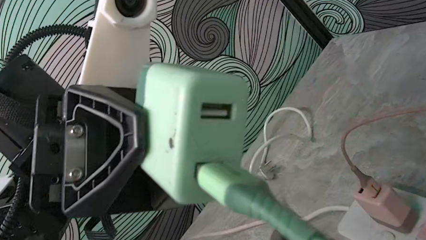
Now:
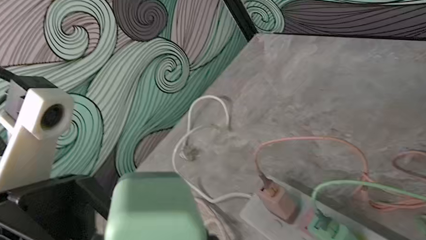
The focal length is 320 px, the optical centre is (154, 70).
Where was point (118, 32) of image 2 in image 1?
[179, 54]
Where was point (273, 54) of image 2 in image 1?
[355, 54]
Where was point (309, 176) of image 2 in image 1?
[424, 178]
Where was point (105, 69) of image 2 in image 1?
hidden
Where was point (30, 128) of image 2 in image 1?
moved
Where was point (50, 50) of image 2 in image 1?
hidden
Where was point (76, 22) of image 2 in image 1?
hidden
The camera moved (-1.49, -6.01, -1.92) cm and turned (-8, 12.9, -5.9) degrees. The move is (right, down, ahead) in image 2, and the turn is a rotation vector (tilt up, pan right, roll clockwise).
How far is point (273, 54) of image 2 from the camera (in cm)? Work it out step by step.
In image 1: (355, 54)
Lens distortion: small
Corrected for the turn = (355, 54) rotated by (8, -12.9, 5.9) degrees = (270, 28)
Parallax in y = 28 - 54 = -26 px
Pixels from centre = 28 - 70 = -42 px
Depth = (focal length · move down - pixels from centre · move ahead) / parallax = (320 · (-6.01) - (-42) · (-1.92)) / (-26) = (-1923.2 - 80.64) / (-26) = -2003.84 / (-26) = 77.1 cm
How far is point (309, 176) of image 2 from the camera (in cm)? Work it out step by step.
In image 1: (424, 178)
Lens distortion: small, but non-square pixels can throw off triangulation
Depth ≈ 49.4 cm
